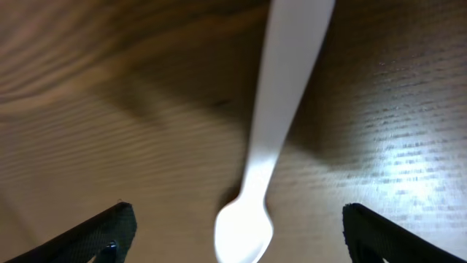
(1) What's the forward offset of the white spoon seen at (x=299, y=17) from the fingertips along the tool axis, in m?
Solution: The white spoon seen at (x=299, y=17): 0.035 m.
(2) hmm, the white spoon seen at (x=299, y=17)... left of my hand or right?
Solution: From what I can see, right.
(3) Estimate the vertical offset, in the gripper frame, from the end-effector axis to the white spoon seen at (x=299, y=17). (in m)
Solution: That's 0.072 m up, gripper frame.
